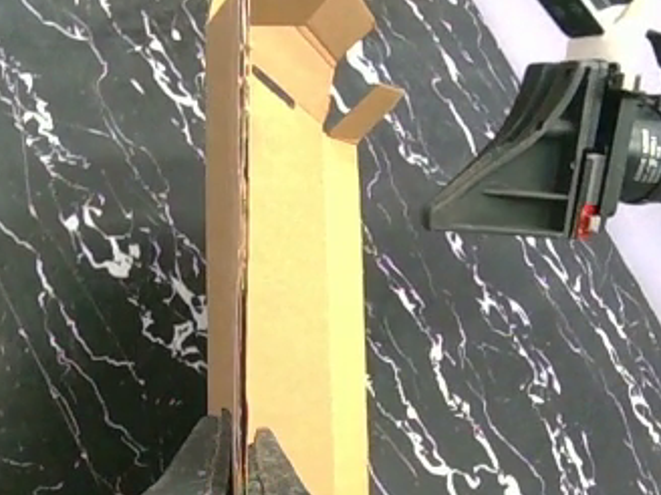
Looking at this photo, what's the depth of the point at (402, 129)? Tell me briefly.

Maybe 61.2 centimetres.

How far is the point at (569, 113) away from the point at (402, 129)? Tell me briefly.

My estimate is 16.3 centimetres.

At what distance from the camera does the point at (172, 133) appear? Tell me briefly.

The camera is 44.7 centimetres from the point at (172, 133).

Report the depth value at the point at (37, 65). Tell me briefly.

40.4 centimetres from the camera.

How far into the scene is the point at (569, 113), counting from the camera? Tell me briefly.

The camera is 47.1 centimetres from the point at (569, 113).

